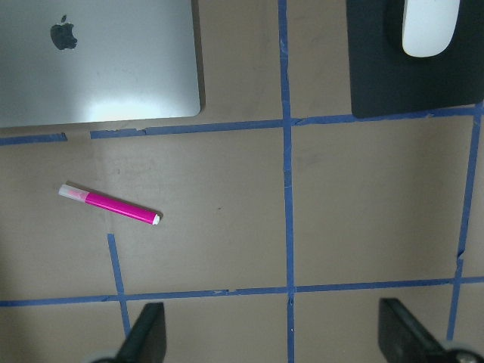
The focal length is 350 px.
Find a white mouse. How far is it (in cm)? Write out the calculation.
Location: (429, 19)
Opposite edges: (402, 28), (454, 28)
Span in the image = 454 - 402 = 52 px
True span: about 5.8 cm
Distance = focal length * true span / span in the image = 350 * 5.8 / 52 = 39.0 cm
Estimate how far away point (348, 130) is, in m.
0.444
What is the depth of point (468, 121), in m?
0.440
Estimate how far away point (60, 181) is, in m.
0.466
